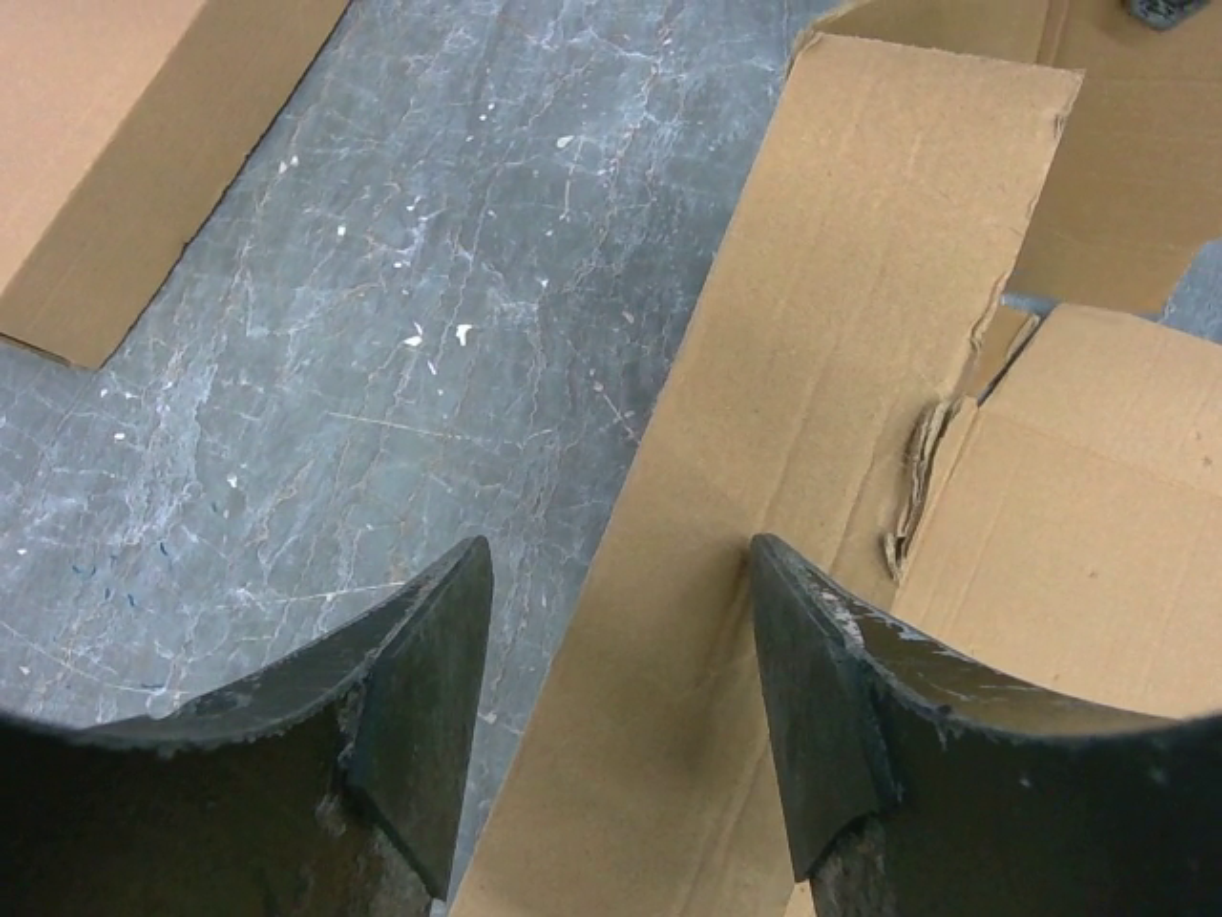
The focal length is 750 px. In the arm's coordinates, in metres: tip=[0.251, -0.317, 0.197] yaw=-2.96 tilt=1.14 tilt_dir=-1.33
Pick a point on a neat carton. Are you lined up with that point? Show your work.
Neat carton: at (138, 104)
Spot straight below the gripper: (617, 559)
Offset right in the picture: about -0.232 m
Offset up in the picture: about 0.224 m
Picture right, in the arm's axes = (cos(yaw), sin(yaw)) = (cos(-2.96), sin(-2.96)) = (-0.984, -0.181)
Picture up, in the arm's axes = (-sin(yaw), cos(yaw)) = (0.181, -0.984)
Move = offset right * picture right + offset up * picture up = -0.232 * (-0.984, -0.181) + 0.224 * (0.181, -0.984) = (0.269, -0.178) m
Target = tip + move = (0.251, -0.317) + (0.269, -0.178) = (0.520, -0.495) m
Distance to move = sqrt(0.269^2 + (-0.178)^2) = 0.323 m
Lined up (within 0.02 m)? 0.323 >= 0.02, so no
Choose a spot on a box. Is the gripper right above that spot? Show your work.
Box: at (816, 419)
Spot straight below the gripper: (617, 559)
Offset right in the picture: about 0.043 m
Offset up in the picture: about 0.027 m
Picture right, in the arm's axes = (cos(yaw), sin(yaw)) = (cos(-2.96), sin(-2.96)) = (-0.984, -0.181)
Picture up, in the arm's axes = (-sin(yaw), cos(yaw)) = (0.181, -0.984)
Move = offset right * picture right + offset up * picture up = 0.043 * (-0.984, -0.181) + 0.027 * (0.181, -0.984) = (-0.037, -0.034) m
Target = tip + move = (0.251, -0.317) + (-0.037, -0.034) = (0.214, -0.351) m
Distance to move = sqrt((-0.037)^2 + (-0.034)^2) = 0.050 m
Lined up (within 0.02 m)? 0.050 >= 0.02, so no
